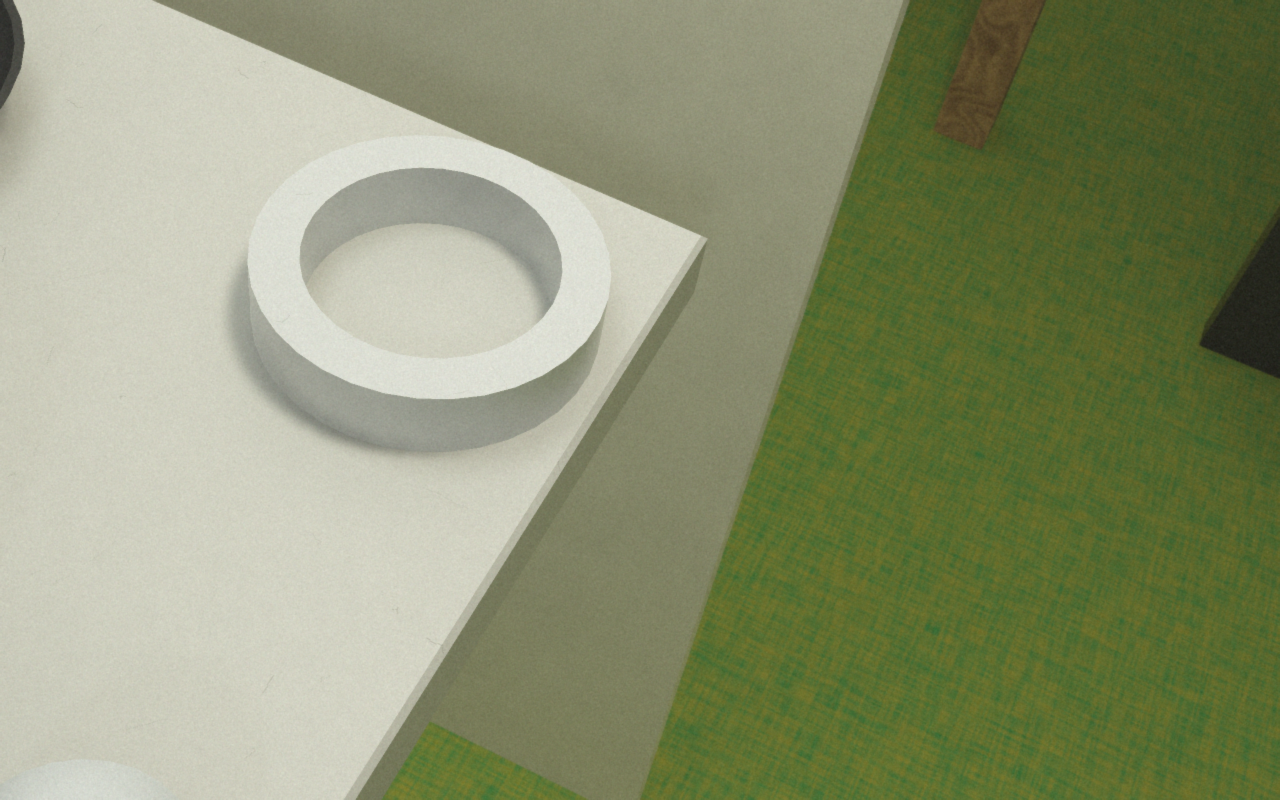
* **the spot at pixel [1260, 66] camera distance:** 2.06 m
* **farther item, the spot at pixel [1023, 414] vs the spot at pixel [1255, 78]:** the spot at pixel [1255, 78]
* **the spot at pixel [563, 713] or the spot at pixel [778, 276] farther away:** the spot at pixel [563, 713]
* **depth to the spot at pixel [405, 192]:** 0.50 m
